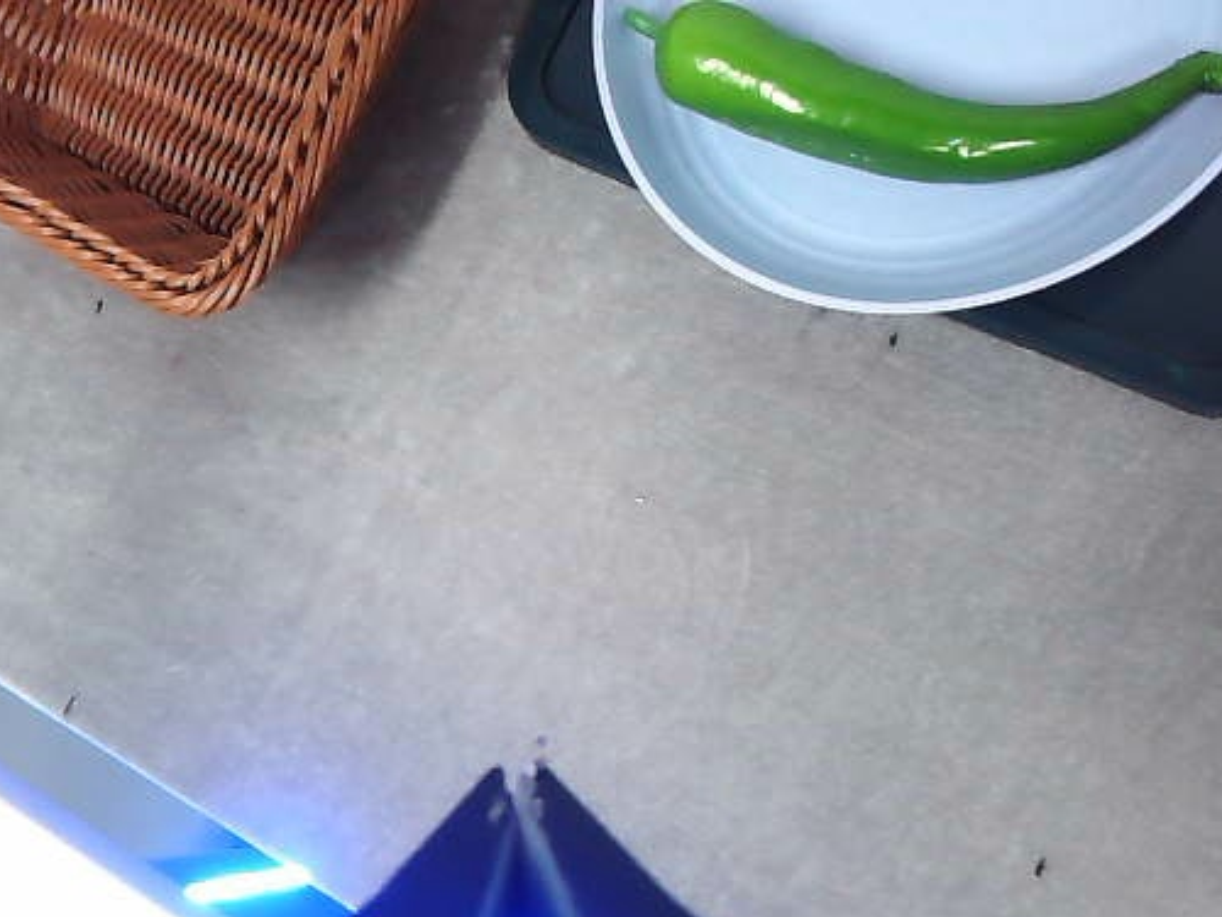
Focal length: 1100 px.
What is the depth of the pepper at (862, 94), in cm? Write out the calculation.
Actual size ≈ 14.2 cm
Opposite edges: (659, 73), (1150, 124)
Size in the image = sqrt((1150 - 659)^2 + (124 - 73)^2) = 494 px
Distance = focal length * actual size / size in the image = 1100 * 14.2 / 494 = 31.6 cm
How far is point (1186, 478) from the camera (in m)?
0.324
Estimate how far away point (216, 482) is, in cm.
42.1
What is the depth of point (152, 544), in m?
0.427
